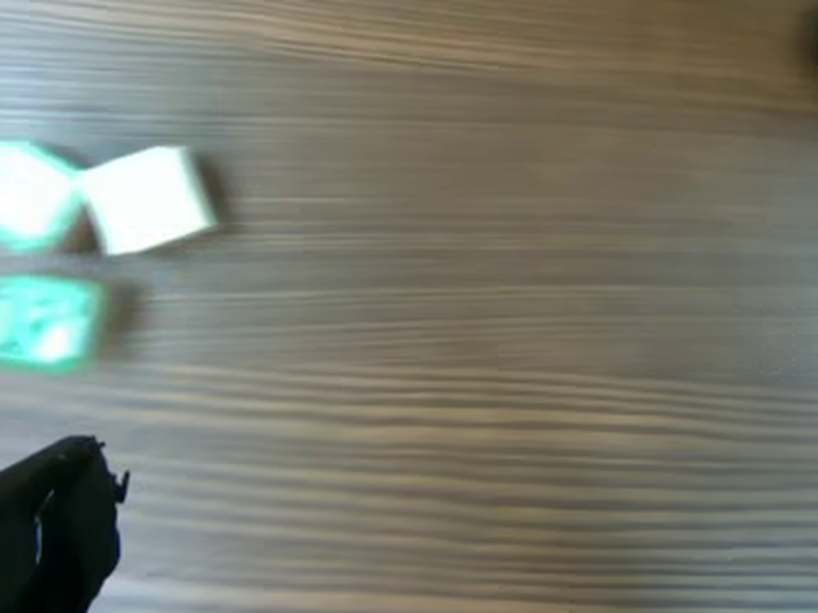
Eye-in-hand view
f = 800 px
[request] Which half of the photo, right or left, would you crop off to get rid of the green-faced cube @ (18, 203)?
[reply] left
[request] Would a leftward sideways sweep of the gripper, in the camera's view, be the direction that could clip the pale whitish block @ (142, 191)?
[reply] yes
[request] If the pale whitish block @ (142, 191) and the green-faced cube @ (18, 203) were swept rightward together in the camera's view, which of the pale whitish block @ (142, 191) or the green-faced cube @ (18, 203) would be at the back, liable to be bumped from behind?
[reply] the green-faced cube
